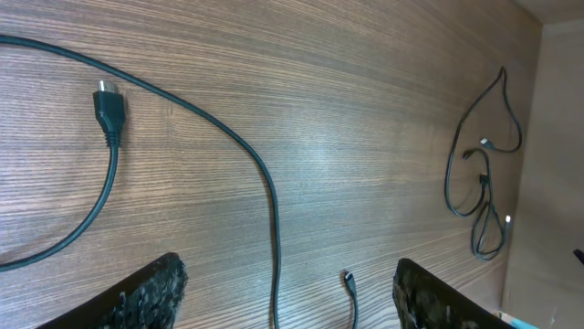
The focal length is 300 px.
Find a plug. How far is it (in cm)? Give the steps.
Position in the image: (108, 99)
Edge pixels: (106, 81), (113, 146)
Apparent size = √((113 − 106)² + (146 − 81)²) = 65 px
True size ≈ 5.3 cm
Depth = focal length × true size / apparent size = 300 × 5.3 / 65 = 24.5 cm
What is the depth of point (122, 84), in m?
0.243
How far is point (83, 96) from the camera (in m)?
0.229
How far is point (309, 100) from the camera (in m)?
0.357
